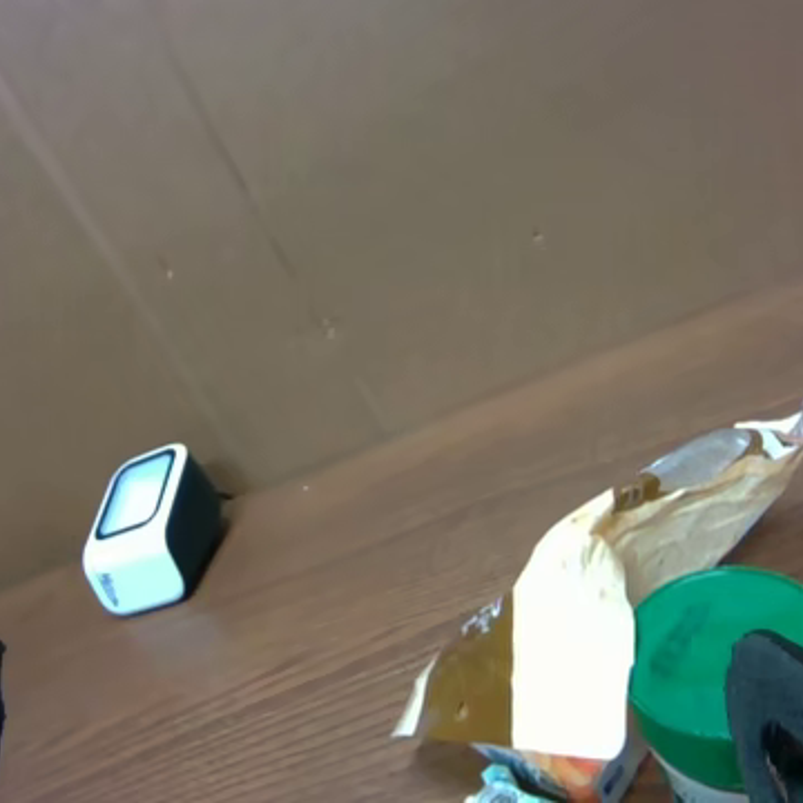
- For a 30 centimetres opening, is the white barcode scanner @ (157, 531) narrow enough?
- Yes
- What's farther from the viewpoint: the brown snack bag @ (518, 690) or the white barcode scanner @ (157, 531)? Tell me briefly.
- The white barcode scanner lies farther out.
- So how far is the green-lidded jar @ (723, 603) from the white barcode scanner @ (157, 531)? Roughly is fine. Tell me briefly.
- roughly 45 centimetres
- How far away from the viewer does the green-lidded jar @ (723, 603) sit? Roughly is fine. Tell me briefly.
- It's roughly 23 centimetres from the lens.
